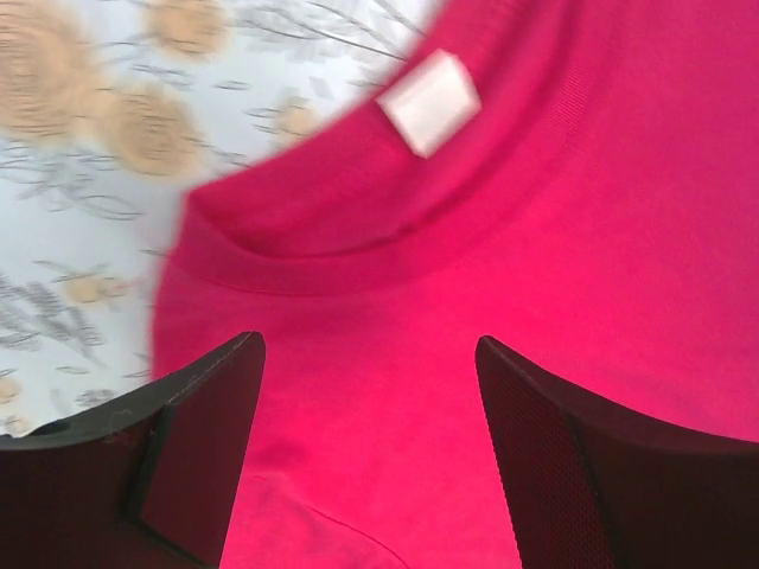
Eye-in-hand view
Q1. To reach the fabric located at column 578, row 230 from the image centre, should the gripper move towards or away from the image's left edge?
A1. Away from.

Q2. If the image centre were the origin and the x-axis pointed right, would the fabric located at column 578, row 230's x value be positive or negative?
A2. Positive.

